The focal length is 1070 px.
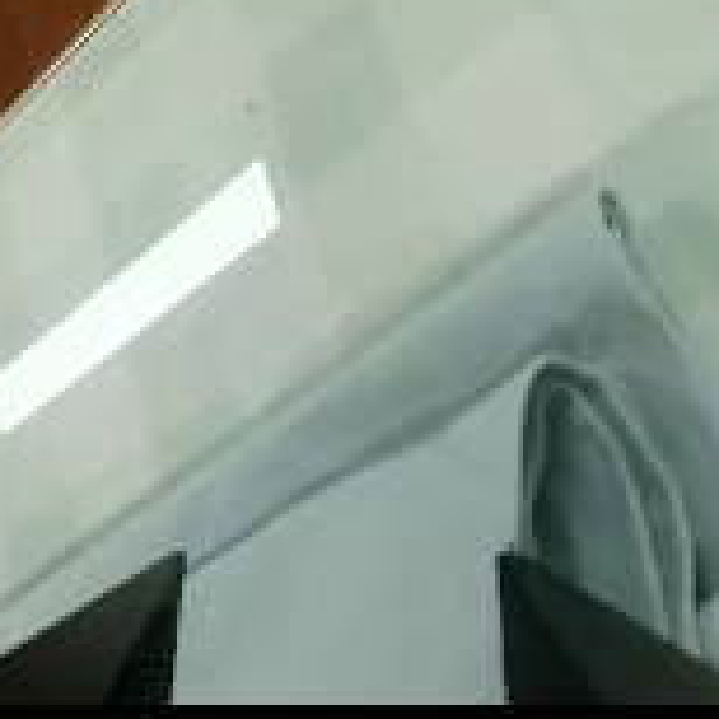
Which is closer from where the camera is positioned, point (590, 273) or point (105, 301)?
point (590, 273)

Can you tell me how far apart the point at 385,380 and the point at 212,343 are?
66mm

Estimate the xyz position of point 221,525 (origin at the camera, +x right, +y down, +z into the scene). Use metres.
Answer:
(-0.037, 0.045, 0.287)

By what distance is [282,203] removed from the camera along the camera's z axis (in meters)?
0.292

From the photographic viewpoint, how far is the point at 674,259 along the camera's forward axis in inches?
8.77

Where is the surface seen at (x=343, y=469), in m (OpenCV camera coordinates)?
(-0.004, 0.027, 0.263)

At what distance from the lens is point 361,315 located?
0.271 m

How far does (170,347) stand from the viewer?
0.313 meters

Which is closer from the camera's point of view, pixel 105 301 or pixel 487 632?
pixel 487 632

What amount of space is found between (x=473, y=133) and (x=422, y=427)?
72 millimetres

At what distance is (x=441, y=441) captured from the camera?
24.6 centimetres

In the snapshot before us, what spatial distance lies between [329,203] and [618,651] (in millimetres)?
162

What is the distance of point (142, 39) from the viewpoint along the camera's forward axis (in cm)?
34.1

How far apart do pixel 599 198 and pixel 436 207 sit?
0.149ft

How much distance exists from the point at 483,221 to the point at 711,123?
0.055m

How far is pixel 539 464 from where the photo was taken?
0.229 m

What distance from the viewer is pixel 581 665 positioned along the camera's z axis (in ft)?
0.494

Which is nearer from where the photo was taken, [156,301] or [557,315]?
[557,315]

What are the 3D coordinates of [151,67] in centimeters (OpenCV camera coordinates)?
(-6.5, -9.2, 33.7)

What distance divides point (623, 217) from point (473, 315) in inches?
1.55

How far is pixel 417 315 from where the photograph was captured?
260 mm
